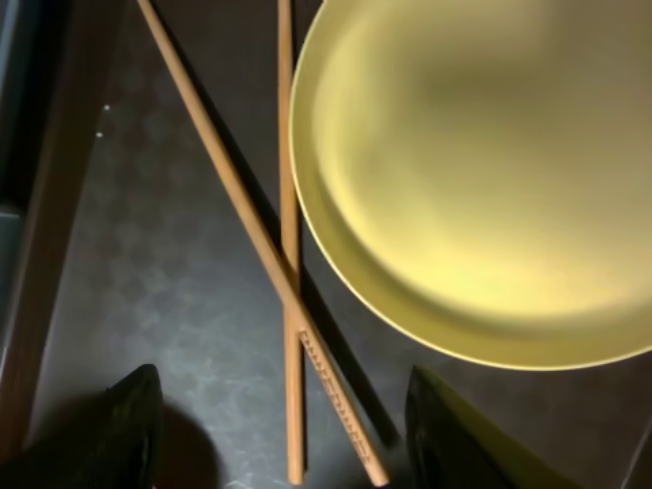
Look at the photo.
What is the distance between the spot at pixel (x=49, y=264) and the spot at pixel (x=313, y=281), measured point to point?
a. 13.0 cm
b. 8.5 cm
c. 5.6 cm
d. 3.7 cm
a
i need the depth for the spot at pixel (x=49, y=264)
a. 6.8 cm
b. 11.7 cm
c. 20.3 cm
c
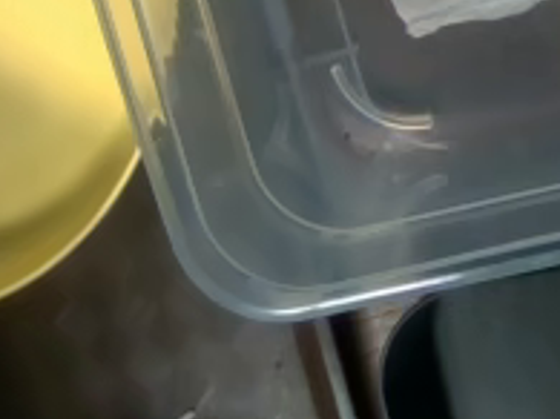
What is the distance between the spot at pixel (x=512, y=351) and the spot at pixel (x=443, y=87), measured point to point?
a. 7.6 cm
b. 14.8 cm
a
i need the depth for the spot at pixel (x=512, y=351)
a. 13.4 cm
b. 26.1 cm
b
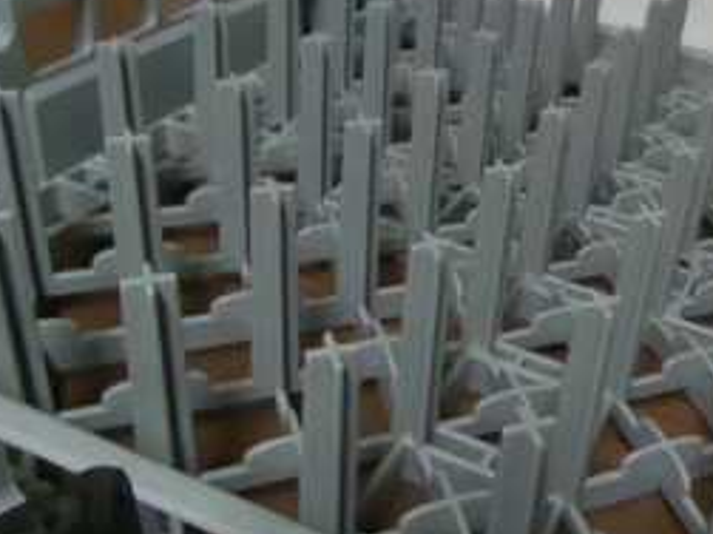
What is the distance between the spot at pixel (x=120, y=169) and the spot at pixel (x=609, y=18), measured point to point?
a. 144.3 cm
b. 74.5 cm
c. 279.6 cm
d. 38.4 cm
d
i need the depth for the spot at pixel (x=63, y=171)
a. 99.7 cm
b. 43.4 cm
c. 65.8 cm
b
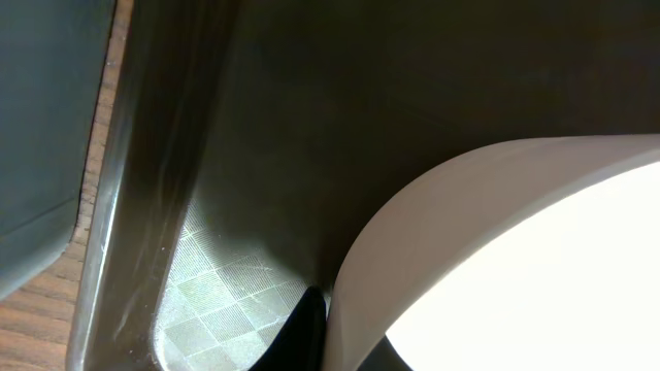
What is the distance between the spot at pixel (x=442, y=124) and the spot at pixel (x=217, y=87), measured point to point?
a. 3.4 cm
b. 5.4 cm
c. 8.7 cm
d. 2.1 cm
b
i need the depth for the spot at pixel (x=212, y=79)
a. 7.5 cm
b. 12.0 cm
a
